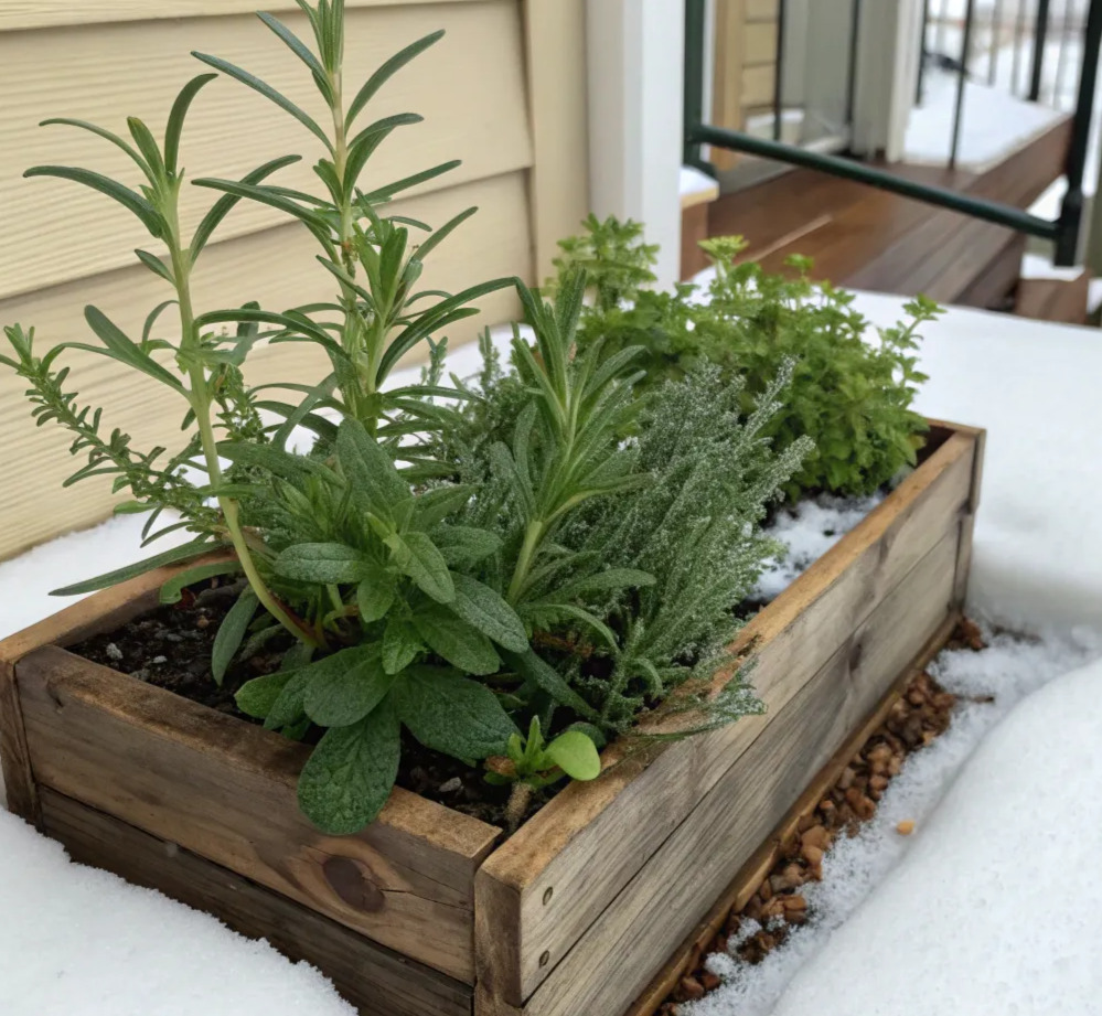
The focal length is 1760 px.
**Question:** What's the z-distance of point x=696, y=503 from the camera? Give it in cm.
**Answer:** Close to 120.8 centimeters.

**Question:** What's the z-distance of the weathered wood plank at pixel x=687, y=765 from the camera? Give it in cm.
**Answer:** Close to 114.5 centimeters.

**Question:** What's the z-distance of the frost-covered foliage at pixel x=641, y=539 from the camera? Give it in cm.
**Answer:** Close to 119.7 centimeters.

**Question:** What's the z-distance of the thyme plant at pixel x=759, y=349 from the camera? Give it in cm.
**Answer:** Close to 143.6 centimeters.

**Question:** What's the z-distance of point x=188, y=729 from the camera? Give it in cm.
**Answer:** Close to 111.6 centimeters.

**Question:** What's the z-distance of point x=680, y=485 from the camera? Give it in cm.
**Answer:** Close to 122.7 centimeters.

